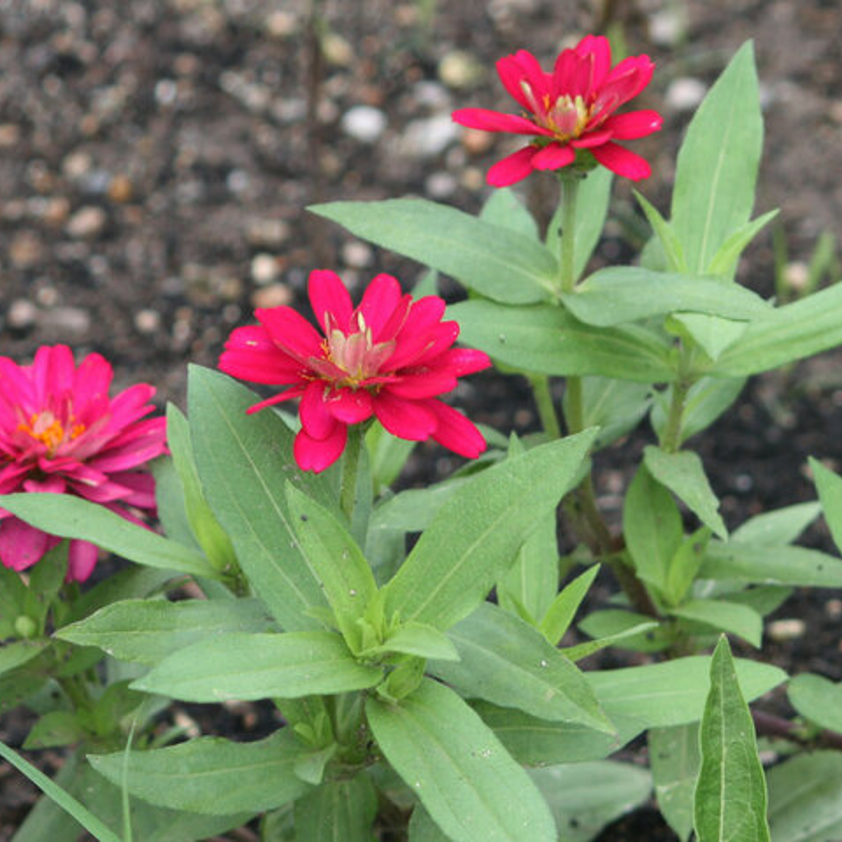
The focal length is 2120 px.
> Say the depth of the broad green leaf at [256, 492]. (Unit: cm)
I'd say 42.7 centimetres.
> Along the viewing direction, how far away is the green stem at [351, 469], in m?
Close to 0.423 metres.
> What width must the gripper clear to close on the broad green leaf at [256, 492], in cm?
Maybe 2.3 centimetres.
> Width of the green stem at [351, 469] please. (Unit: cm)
It measures about 0.3 centimetres.
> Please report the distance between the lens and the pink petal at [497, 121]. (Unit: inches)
The depth is 17.4 inches.
